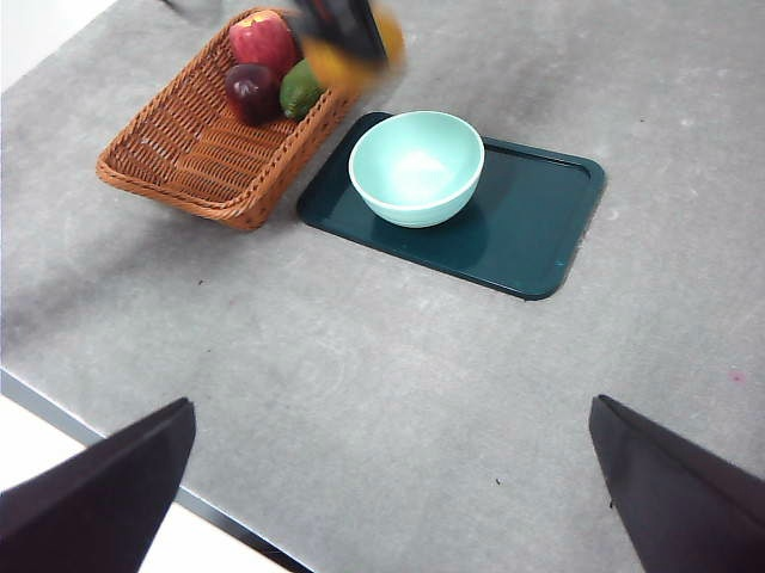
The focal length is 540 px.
the dark teal plate located at (x=514, y=238) approach depth from fingertips: 35.9 cm
end effector to the teal bowl located at (x=415, y=166) axial: 42.3 cm
